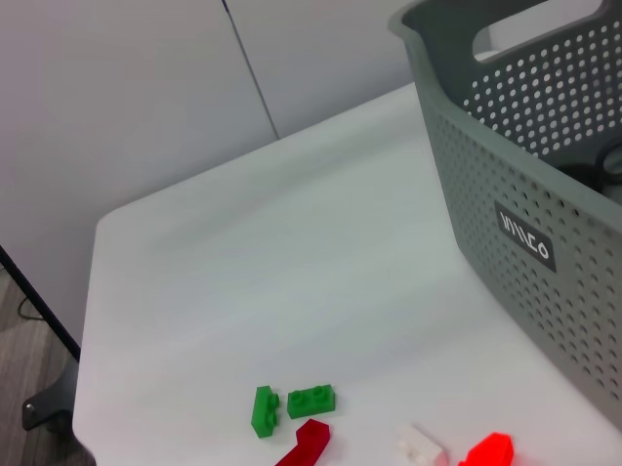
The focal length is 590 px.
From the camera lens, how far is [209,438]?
415 mm

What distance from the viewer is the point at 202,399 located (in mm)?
449

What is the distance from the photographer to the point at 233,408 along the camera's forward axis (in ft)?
1.410

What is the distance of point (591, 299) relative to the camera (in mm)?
279

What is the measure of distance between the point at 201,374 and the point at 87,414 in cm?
9.8

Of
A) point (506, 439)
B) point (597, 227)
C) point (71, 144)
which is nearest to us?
point (597, 227)

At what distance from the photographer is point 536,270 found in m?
0.321

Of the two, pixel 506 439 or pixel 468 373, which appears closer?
pixel 506 439

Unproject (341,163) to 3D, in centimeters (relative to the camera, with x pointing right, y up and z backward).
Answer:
(3.5, 8.0, -68.0)

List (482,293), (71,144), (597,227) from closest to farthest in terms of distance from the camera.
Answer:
(597,227)
(482,293)
(71,144)

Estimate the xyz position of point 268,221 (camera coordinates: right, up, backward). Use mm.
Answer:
(-46, 13, -631)

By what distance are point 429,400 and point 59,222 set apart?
0.608 m

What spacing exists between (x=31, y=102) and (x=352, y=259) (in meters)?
0.465

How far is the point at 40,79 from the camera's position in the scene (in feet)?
2.363

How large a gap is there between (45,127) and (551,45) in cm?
59.0

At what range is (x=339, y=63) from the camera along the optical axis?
31.75 inches

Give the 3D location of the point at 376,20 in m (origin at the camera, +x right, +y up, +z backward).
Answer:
(0.087, 0.283, -0.791)

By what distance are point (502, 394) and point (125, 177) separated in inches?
23.43

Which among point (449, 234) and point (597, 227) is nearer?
point (597, 227)

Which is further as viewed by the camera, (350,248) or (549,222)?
(350,248)

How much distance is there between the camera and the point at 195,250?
63.3 cm

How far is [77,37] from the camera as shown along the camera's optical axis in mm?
710

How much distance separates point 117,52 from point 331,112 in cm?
28.9
